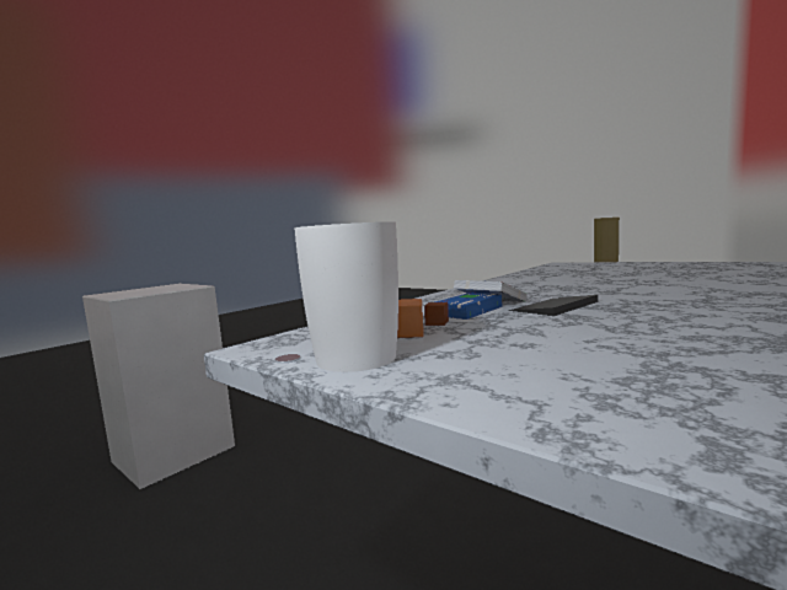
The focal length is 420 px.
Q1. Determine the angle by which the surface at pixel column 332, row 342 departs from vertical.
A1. ~6°

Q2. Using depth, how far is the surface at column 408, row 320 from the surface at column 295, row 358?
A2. ~13.4 cm

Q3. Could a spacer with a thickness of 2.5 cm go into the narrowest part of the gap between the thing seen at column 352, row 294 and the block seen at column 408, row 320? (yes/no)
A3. yes

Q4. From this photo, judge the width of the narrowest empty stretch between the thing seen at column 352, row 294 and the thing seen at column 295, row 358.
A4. ~2.0 cm

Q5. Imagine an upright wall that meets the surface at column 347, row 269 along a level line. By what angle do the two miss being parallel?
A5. ~2°

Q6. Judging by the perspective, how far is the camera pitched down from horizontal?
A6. ~9°

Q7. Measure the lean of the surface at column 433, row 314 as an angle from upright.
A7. ~0°

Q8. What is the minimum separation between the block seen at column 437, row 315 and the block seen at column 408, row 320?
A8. ~1.3 cm

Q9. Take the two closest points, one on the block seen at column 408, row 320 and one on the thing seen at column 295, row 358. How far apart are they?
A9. ~11.2 cm

